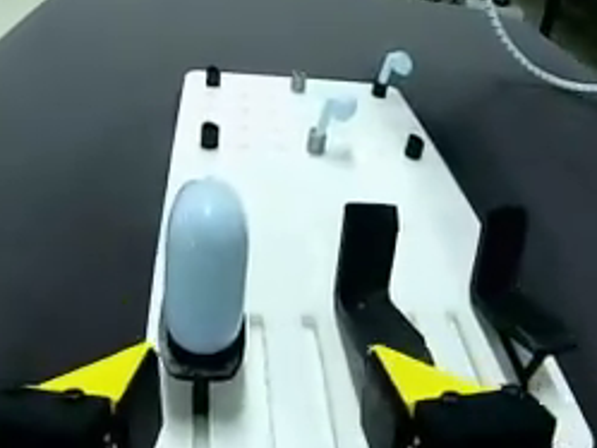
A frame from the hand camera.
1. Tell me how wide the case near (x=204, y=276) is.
2.3 centimetres.
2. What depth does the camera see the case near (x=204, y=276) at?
13.4 centimetres.
